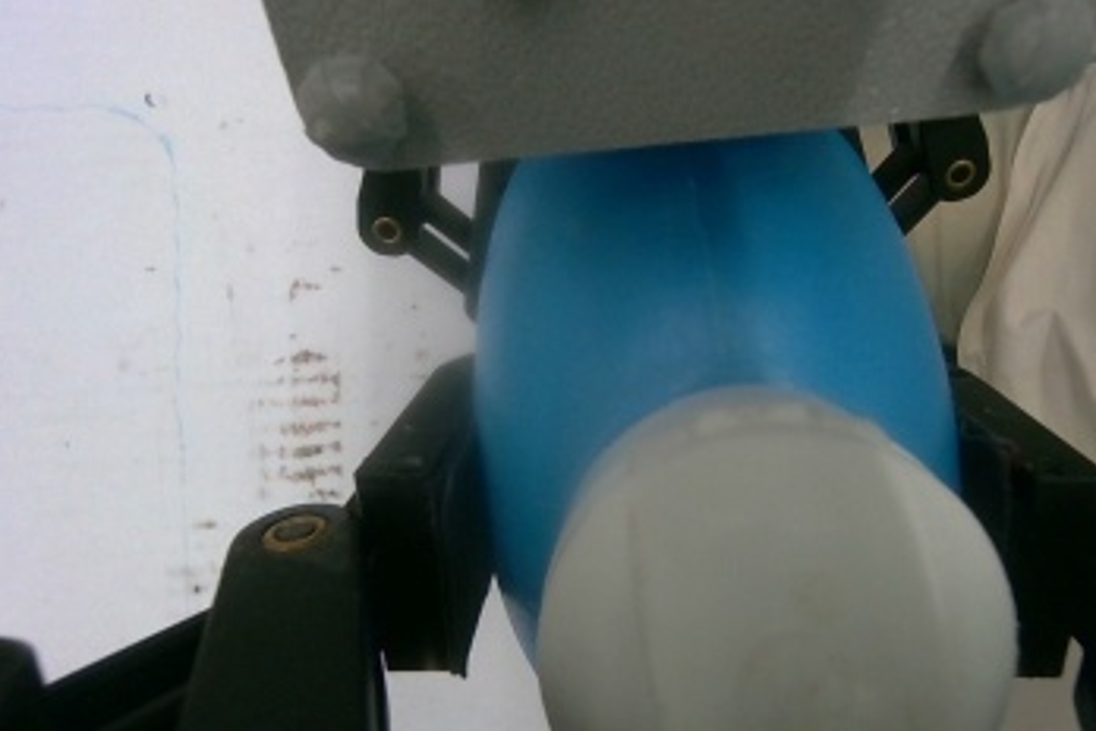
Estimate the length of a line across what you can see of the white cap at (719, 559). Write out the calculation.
Actual span ≈ 3.7 cm
Edge pixels: (555, 559), (996, 559)
Apparent span = 996 - 555 = 441 px
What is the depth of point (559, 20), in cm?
6.3
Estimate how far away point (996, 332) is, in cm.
42.0
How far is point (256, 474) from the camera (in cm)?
32.7
